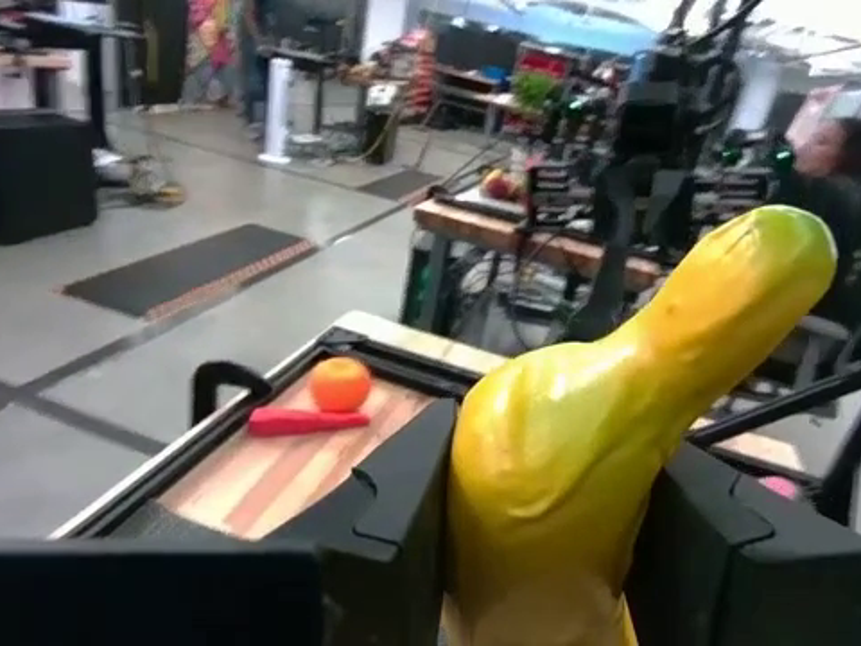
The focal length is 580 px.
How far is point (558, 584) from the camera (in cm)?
7.7
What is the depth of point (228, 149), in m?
5.119
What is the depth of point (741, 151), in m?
0.470
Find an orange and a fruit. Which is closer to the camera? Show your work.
Orange: at (341, 375), depth ≈ 72.6 cm
Fruit: at (576, 419), depth ≈ 7.6 cm
Comparison: 7.6 < 72.6
Answer: fruit
